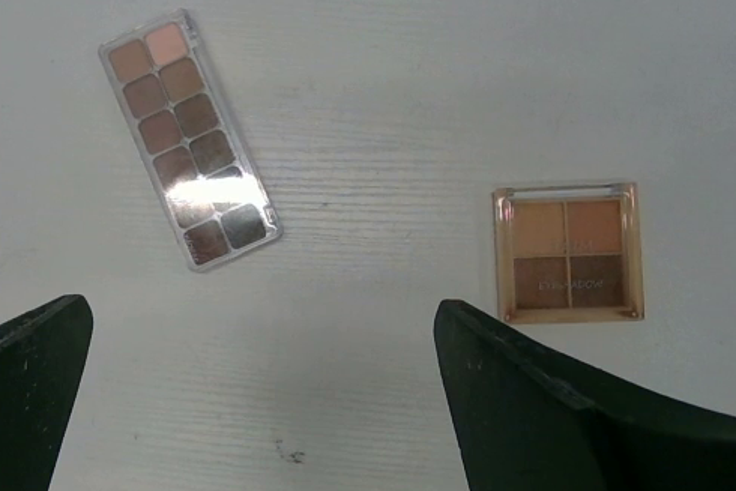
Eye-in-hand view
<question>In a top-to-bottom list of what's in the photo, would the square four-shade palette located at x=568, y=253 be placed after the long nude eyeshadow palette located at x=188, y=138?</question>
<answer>Yes.</answer>
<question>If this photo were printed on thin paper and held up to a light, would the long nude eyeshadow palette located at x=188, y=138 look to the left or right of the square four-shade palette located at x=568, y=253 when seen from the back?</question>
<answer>Right.</answer>
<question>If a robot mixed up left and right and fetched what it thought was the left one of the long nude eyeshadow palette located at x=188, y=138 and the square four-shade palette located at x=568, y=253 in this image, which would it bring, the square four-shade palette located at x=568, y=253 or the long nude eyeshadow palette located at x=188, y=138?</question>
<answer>The square four-shade palette.</answer>
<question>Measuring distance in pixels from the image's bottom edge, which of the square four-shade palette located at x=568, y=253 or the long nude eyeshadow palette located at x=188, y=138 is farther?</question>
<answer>The long nude eyeshadow palette.</answer>
